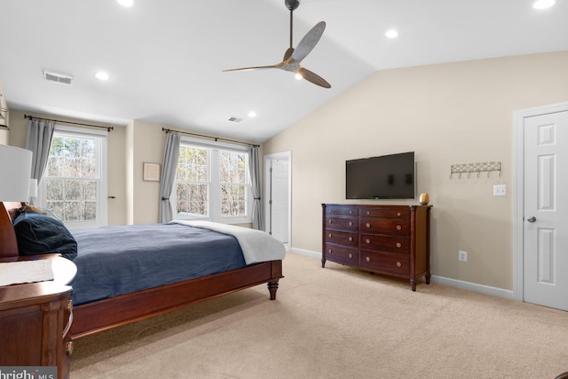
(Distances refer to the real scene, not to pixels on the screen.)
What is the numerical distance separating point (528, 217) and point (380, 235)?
5.06 feet

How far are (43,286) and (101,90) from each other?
11.7 ft

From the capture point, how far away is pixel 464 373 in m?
1.80

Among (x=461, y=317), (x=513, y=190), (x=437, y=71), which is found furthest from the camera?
(x=437, y=71)

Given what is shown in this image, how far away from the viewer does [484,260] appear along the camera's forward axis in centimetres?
332

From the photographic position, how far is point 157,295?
7.38ft

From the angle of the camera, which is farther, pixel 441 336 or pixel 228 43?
pixel 228 43

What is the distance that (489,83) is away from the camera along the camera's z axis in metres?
3.30

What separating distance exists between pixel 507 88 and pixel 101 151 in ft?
19.1

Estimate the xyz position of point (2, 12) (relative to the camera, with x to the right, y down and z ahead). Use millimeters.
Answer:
(-2535, -1594, 2614)

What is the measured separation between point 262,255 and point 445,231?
2.39 m

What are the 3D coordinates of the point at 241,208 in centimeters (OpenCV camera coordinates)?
(-93, 42, 630)

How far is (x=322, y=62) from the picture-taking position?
3.85m

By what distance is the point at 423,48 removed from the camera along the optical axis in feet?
10.9

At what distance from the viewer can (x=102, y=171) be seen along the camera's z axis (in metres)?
4.83

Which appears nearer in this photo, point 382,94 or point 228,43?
point 228,43

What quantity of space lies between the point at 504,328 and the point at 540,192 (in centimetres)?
150

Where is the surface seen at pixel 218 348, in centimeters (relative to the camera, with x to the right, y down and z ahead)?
(-48, 117, 210)

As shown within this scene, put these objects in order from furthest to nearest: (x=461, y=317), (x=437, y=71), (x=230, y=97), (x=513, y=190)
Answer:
(x=230, y=97)
(x=437, y=71)
(x=513, y=190)
(x=461, y=317)

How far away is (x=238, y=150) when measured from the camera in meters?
6.11

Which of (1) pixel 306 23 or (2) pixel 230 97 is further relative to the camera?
(2) pixel 230 97

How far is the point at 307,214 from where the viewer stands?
17.6 ft

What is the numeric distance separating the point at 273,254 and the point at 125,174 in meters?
3.47
